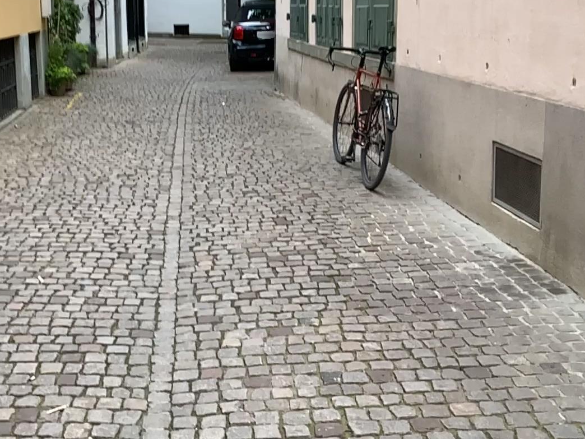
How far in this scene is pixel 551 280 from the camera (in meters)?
4.67

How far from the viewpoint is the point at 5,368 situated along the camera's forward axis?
360 cm

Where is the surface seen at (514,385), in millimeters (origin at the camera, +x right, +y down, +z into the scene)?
(824, 618, 3520)

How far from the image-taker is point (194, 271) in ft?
16.1

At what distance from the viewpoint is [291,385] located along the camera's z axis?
354 centimetres

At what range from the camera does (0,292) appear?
14.7ft

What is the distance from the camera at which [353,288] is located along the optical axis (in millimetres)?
4620

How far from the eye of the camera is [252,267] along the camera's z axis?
4.99 metres

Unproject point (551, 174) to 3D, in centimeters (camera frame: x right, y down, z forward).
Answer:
(129, -23, 466)

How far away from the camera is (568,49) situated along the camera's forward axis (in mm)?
4422

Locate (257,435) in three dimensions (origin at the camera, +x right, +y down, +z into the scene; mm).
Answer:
(-125, 745, 3150)

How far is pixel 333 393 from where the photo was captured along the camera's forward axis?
347 cm
